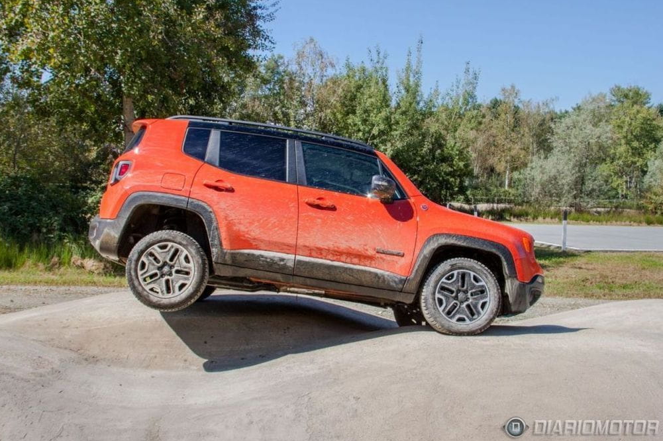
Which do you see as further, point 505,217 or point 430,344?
point 505,217

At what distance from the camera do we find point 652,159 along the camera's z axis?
60429mm

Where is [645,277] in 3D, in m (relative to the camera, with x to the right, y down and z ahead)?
(7.70, 1.39, 15.03)

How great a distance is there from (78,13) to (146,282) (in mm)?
8633

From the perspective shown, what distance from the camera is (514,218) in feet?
124

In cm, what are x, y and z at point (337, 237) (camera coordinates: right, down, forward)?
(6, 16, 576)

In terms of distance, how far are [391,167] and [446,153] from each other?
49.6 feet

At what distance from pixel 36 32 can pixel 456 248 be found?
981cm

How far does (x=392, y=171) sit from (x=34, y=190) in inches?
453

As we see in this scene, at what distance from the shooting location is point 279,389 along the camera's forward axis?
197 inches

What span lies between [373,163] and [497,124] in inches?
2369

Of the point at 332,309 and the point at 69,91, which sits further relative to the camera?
the point at 69,91

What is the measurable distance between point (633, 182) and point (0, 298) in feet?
236

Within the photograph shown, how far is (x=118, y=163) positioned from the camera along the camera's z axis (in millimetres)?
5724

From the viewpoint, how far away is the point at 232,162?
578 cm

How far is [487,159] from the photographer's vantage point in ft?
197

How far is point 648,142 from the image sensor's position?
233ft

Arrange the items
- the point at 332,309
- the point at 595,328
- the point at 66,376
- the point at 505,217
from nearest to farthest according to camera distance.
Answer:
the point at 66,376 < the point at 595,328 < the point at 332,309 < the point at 505,217

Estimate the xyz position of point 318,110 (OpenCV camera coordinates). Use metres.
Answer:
(-0.38, -3.30, 18.33)

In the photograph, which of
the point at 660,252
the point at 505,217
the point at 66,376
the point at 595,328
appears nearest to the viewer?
the point at 66,376

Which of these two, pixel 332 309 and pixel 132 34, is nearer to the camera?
pixel 332 309

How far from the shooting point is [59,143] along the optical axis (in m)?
16.4

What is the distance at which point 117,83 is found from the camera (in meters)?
14.5
